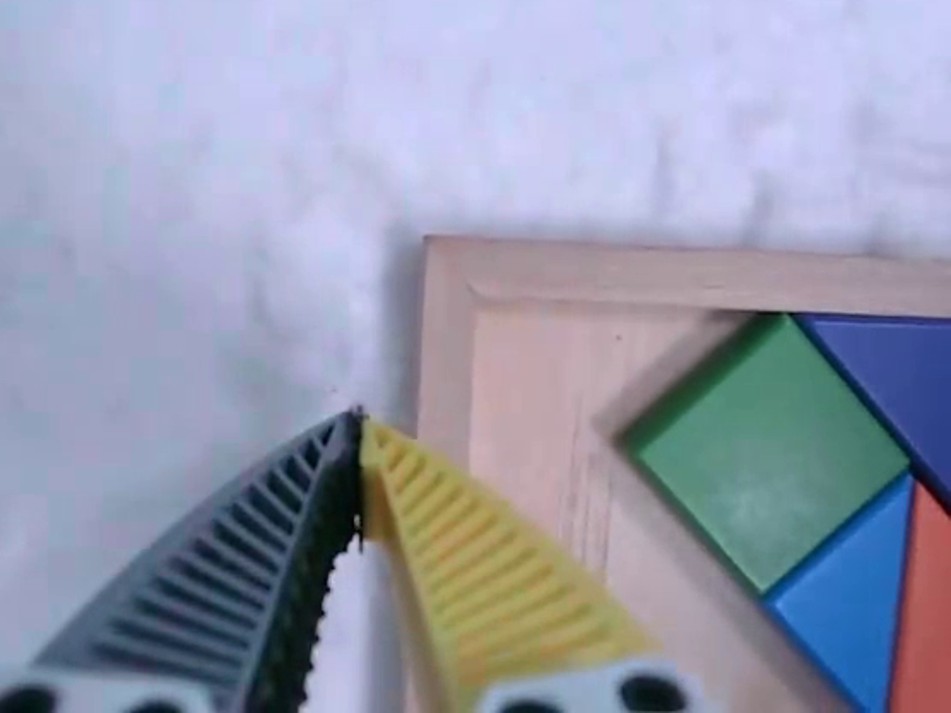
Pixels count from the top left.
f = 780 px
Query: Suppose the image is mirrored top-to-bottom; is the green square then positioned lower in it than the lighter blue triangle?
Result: yes
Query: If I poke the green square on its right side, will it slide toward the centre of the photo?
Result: yes
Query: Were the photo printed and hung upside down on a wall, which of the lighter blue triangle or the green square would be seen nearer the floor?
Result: the green square
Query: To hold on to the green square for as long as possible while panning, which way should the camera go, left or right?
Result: right
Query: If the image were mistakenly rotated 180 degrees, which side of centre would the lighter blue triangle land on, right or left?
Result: left
